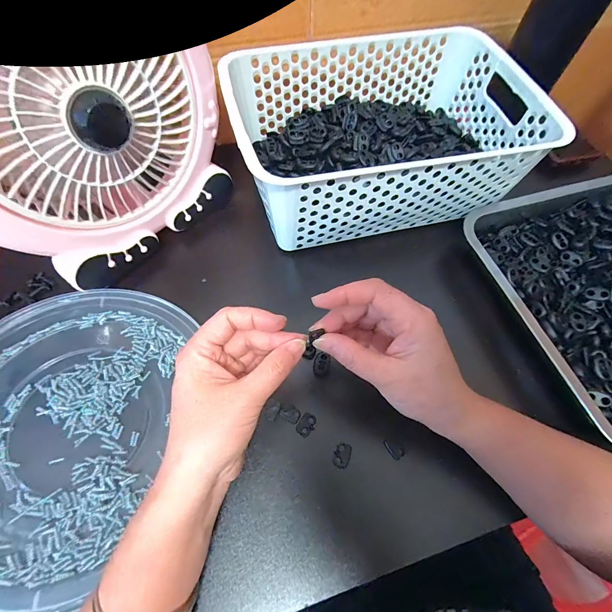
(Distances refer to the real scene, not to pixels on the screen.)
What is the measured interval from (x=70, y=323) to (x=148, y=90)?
0.747 feet

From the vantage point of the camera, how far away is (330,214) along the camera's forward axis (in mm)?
316

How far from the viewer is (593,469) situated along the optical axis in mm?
226

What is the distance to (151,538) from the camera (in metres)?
0.177

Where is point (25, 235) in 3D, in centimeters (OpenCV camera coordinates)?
(-23.6, -5.9, 26.9)

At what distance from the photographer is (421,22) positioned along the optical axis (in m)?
0.448

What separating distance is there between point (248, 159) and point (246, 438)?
0.220 metres

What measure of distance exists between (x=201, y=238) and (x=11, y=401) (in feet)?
0.787

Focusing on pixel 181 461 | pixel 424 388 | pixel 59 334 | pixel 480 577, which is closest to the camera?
pixel 181 461

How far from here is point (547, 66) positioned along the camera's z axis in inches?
15.30

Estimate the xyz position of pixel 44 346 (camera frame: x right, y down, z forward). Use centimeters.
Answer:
(-24.7, 3.8, 30.3)

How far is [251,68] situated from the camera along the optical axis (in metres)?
0.376

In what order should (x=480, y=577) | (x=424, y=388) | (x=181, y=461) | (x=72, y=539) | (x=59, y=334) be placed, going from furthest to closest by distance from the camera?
(x=480, y=577) → (x=59, y=334) → (x=72, y=539) → (x=424, y=388) → (x=181, y=461)

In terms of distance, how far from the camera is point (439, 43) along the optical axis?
0.411 metres

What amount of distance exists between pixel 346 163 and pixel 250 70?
16.3cm

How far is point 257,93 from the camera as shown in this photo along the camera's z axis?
398mm

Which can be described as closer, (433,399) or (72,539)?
(433,399)

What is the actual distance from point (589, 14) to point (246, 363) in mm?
525

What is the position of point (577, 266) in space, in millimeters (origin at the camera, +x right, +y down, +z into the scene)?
(290, -42, 342)

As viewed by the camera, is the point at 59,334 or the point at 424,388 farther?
the point at 59,334

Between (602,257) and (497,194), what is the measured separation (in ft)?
0.421

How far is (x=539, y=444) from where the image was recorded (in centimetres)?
22.0

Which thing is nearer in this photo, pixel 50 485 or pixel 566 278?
pixel 50 485
